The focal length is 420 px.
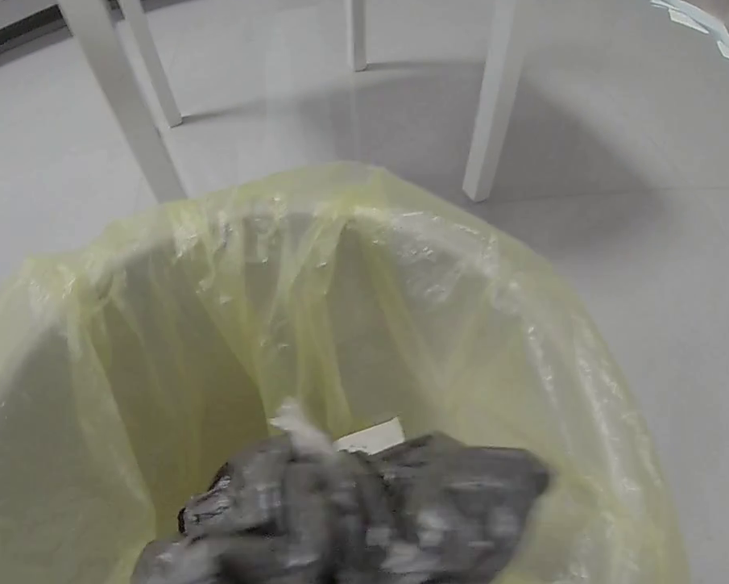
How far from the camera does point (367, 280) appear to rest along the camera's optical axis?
17.9 cm

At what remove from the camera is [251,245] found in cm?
16.8

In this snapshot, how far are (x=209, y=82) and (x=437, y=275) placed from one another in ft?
2.433

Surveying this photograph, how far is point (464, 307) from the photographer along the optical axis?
0.548 ft

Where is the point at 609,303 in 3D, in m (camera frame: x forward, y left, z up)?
(0.428, -0.265, -0.009)

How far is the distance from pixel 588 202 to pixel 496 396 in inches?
17.70

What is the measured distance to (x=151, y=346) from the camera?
16.3 centimetres

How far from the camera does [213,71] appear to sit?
740 mm

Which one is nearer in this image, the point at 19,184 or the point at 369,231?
the point at 369,231

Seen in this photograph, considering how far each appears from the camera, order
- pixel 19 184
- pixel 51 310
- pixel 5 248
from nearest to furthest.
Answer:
pixel 51 310 < pixel 5 248 < pixel 19 184

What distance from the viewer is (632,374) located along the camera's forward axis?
0.383 metres

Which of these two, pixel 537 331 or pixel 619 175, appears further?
pixel 619 175

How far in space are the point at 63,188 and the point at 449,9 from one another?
0.905m

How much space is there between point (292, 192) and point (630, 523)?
6.50 inches

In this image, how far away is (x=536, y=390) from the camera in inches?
5.77

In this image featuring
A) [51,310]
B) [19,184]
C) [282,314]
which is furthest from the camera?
[19,184]

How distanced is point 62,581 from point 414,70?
803 millimetres

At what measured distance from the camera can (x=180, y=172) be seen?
0.562m

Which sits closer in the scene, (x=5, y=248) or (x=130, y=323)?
(x=130, y=323)

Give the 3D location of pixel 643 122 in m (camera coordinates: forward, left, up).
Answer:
(0.636, -0.478, 0.289)

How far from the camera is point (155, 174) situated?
1.010 feet

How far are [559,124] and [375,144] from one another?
0.293 m

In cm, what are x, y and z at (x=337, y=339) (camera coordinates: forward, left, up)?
(19.3, 1.3, -2.2)
